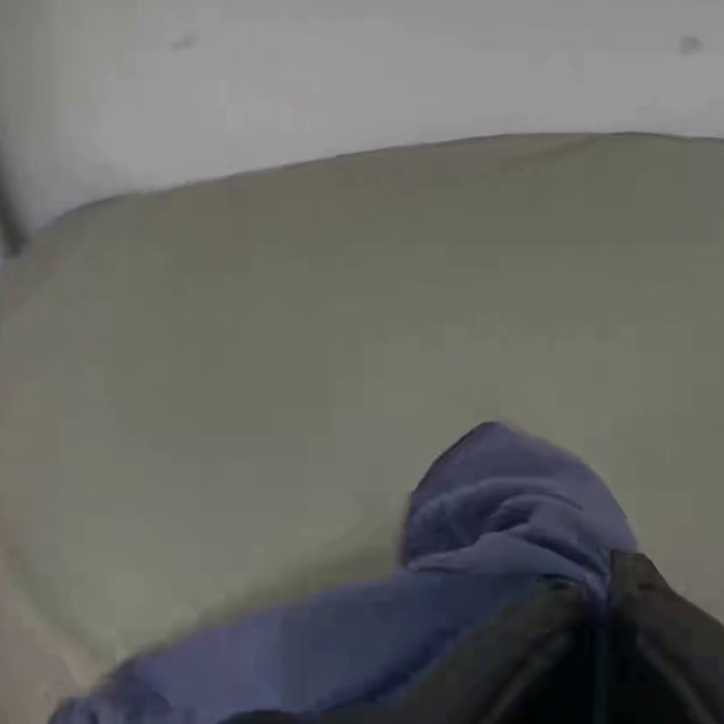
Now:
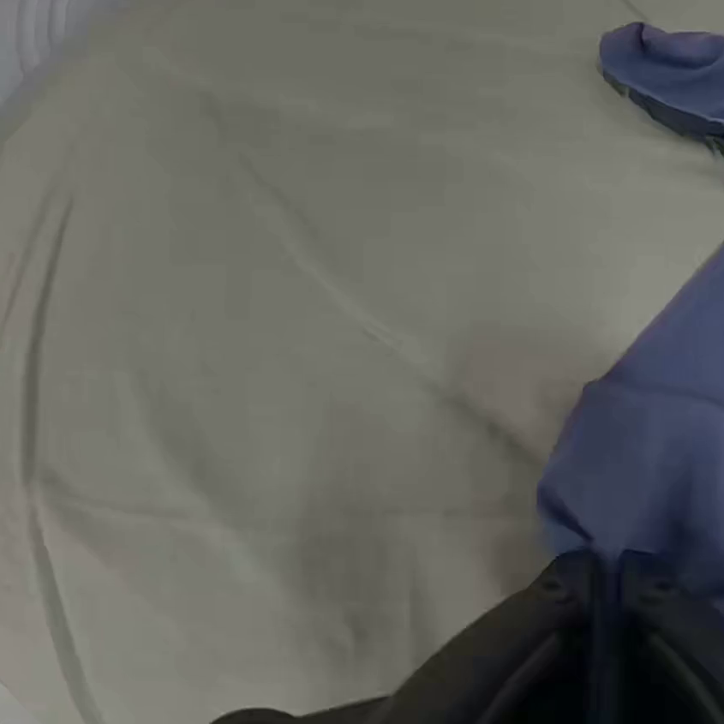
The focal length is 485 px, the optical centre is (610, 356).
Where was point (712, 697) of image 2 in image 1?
on the gripper
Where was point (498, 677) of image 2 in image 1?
on the gripper
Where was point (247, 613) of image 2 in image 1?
out of view
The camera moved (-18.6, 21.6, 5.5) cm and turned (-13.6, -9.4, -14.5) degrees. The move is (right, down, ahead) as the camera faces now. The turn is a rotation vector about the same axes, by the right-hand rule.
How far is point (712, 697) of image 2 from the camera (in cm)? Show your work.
Same point in image 1: it moves with the camera, so can't triangulate
Depth ≈ 6.1 cm
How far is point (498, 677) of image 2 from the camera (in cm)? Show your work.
Same point in image 1: it moves with the camera, so can't triangulate
Depth ≈ 6.5 cm
